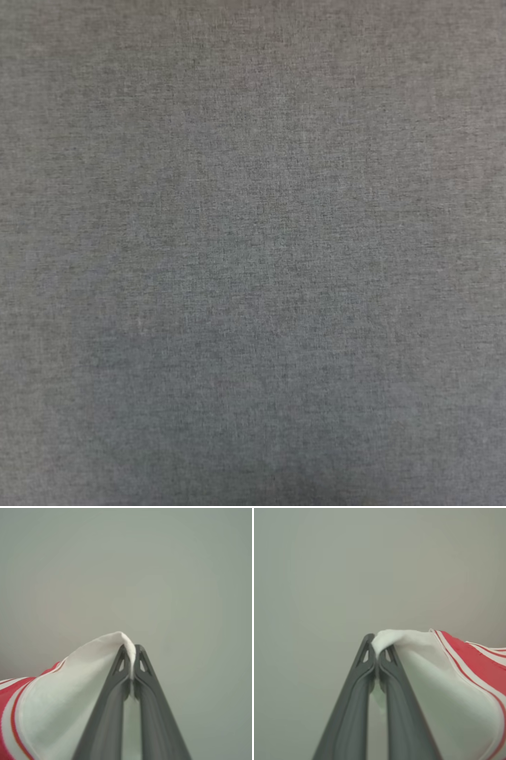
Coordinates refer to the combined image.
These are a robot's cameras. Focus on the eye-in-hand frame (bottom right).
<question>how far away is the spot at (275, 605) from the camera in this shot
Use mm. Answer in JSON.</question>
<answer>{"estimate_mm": 313}</answer>
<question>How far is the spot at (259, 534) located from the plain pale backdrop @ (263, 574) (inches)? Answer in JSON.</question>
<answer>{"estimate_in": 2.6}</answer>
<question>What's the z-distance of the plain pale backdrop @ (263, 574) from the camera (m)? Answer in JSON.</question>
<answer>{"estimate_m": 0.296}</answer>
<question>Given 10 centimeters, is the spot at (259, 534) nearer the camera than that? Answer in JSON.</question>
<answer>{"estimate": false}</answer>
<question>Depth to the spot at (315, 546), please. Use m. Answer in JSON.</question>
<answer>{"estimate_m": 0.300}</answer>
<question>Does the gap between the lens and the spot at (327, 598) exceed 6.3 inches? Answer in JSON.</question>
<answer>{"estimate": true}</answer>
